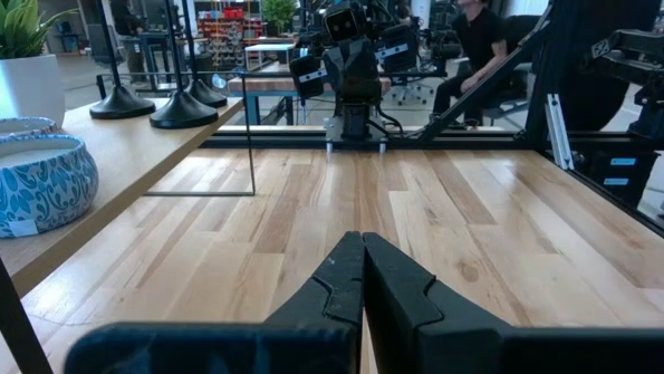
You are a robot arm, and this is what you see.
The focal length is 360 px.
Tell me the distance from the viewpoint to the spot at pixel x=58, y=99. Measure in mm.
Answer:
349
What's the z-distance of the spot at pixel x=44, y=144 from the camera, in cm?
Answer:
19.7
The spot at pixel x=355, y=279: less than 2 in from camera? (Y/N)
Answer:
N
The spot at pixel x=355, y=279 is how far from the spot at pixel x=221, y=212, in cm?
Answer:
46.6
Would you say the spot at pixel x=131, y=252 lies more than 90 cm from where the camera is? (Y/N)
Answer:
N
